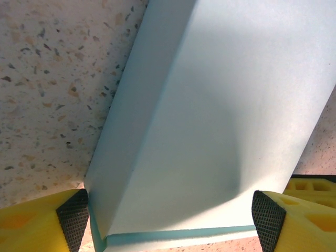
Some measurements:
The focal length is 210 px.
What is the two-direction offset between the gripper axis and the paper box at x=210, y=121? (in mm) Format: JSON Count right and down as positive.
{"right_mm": 14, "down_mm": -40}

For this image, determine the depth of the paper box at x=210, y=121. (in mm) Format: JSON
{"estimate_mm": 76}

